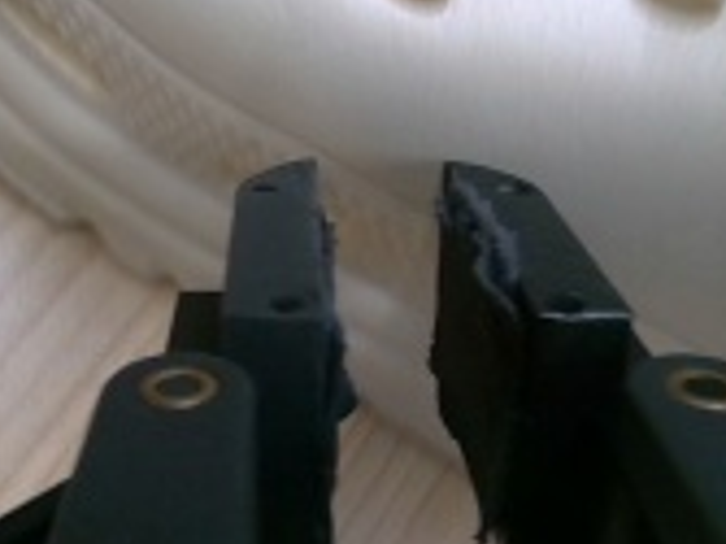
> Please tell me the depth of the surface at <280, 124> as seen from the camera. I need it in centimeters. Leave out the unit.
9.7
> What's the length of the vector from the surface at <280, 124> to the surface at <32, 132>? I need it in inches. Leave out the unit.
2.0
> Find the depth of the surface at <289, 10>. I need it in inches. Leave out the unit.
3.5
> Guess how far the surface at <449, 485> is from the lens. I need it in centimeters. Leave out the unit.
15.6
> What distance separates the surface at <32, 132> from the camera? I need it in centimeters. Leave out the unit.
13.1
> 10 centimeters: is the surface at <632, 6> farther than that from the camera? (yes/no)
No.
